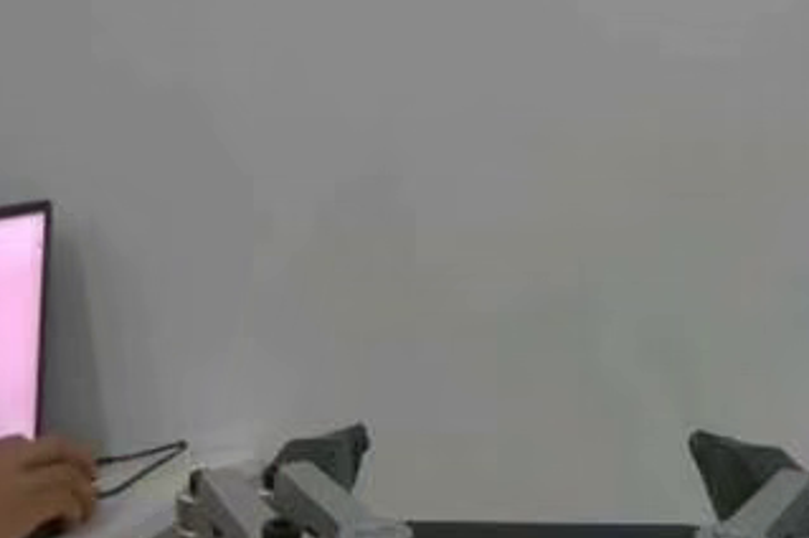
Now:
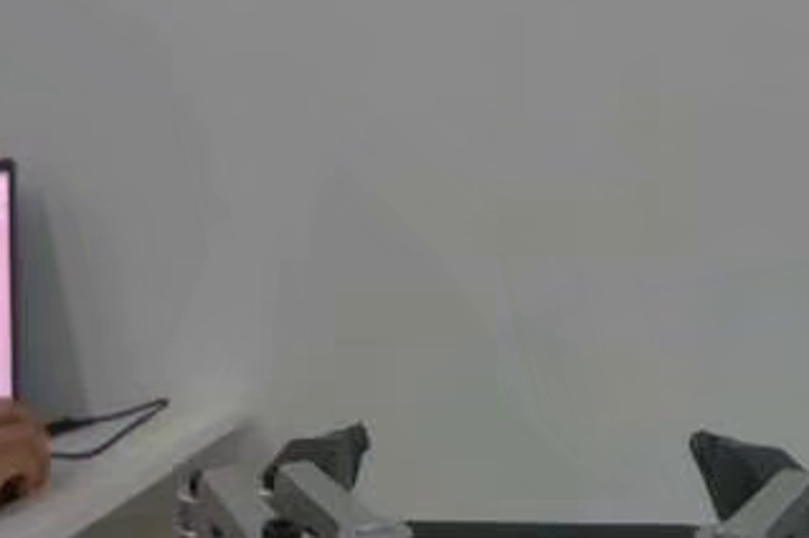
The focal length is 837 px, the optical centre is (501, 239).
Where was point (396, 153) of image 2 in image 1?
[424, 209]
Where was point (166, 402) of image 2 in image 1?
[186, 443]
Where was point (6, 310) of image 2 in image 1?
[36, 348]
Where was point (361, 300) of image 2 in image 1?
[382, 351]
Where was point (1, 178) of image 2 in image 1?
[37, 218]
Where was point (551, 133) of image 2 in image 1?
[575, 195]
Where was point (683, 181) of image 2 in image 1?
[703, 247]
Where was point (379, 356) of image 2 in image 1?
[397, 407]
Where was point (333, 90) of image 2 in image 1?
[365, 145]
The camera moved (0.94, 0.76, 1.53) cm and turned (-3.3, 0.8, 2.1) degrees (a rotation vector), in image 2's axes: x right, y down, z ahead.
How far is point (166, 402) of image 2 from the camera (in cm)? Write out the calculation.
In image 1: (186, 443)
Lens distortion: small
Without the rotation = (186, 443) rotated by (3.3, -0.8, -2.1) degrees = (183, 405)
Disparity in x = 183 - 166 = 17 px
Pixels from centre = 183 - 501 = -318 px
Depth = (focal length * move right - pixels from centre * move ahead) / disparity = (837 * 0.94 - (-318) * 1.53) / 17 = (786.78 - (-486.54)) / 17 = 1273.32 / 17 = 74.9 cm
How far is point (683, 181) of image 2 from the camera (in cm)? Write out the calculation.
In image 1: (703, 247)
Lens distortion: small
Without the rotation = (703, 247) rotated by (3.3, -0.8, -2.1) degrees = (690, 192)
Disparity in y = 192 - 181 = 11 px
Pixels from centre = 192 - 239 = -47 px
Depth = (focal length * move down - pixels from centre * move ahead) / disparity = (837 * 0.76 - (-47) * 1.53) / 11 = (636.12 - (-71.91)) / 11 = 708.03 / 11 = 64.4 cm
